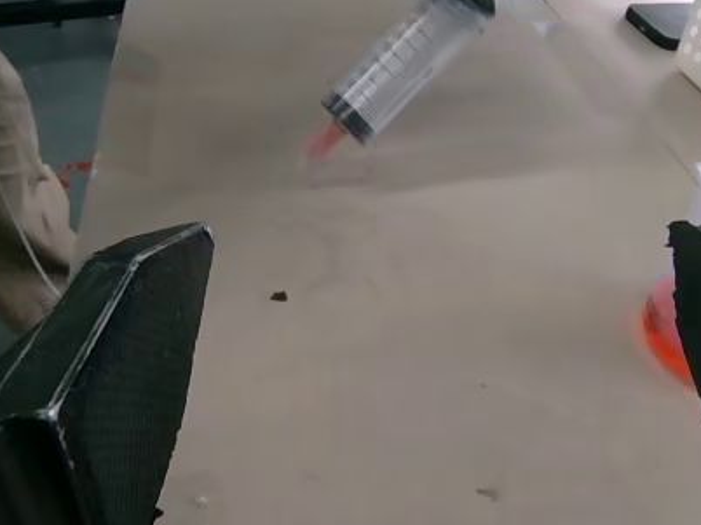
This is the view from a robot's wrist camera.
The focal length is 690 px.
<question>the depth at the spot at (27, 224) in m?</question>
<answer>Approx. 0.835 metres.</answer>
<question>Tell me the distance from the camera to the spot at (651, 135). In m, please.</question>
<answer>Approx. 0.426 metres.</answer>
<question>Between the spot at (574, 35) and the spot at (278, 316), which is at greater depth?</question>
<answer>The spot at (574, 35).</answer>
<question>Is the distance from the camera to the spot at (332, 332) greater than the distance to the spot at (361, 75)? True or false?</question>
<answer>False.</answer>
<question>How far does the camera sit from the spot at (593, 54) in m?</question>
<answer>Approx. 0.503 metres.</answer>
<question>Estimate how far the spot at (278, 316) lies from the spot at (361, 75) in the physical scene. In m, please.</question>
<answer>Approx. 0.133 metres.</answer>
